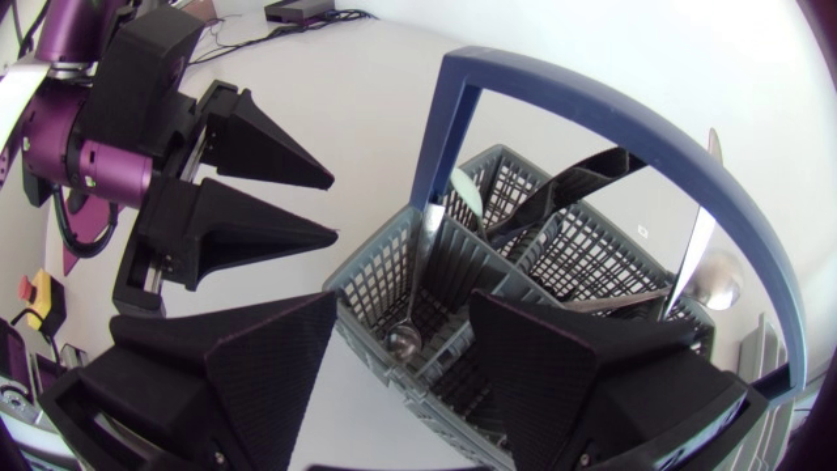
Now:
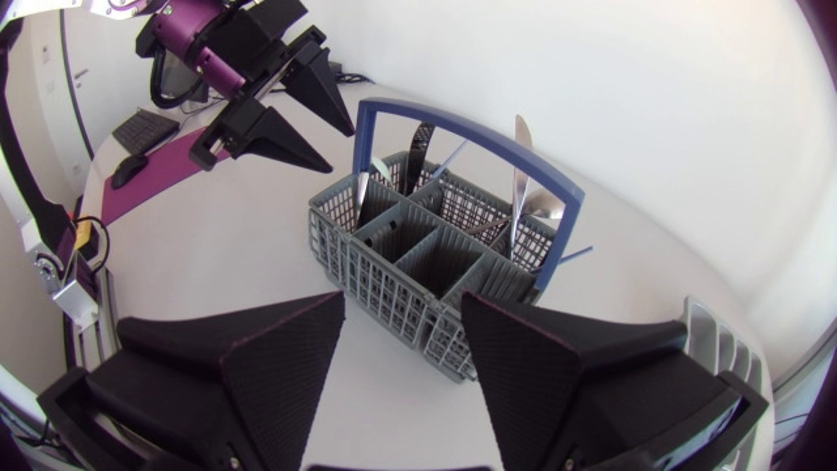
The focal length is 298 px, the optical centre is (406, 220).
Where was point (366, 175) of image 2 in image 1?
[439, 212]
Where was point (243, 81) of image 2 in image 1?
moved
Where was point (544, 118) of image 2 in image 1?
[607, 66]
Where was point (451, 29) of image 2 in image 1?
out of view
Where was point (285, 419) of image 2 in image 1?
on the gripper
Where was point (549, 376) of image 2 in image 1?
on the gripper
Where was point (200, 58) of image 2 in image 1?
moved
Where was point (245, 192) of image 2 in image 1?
hidden
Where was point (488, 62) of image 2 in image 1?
out of view
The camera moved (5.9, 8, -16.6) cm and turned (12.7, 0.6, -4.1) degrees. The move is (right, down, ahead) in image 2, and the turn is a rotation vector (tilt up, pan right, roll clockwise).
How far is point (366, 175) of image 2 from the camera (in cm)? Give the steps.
Match in image 1: (439, 212)
Lens distortion: small
Corrected for the turn = (439, 212) rotated by (-12.7, -0.6, 4.1) degrees = (435, 281)
Disparity in y = 281 - 175 = 106 px
Pixels from centre = 281 - 220 = 61 px
Depth = (focal length · move down - pixels from centre · move ahead) / disparity = (298 · 8 - 61 · (-16.6)) / 106 = (2384 - (-1012.6)) / 106 = 3396.6 / 106 = 32.0 cm
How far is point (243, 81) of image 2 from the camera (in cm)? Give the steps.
Match in image 1: it moved, so can't triangulate
Depth by eye ≈ 17.3 cm
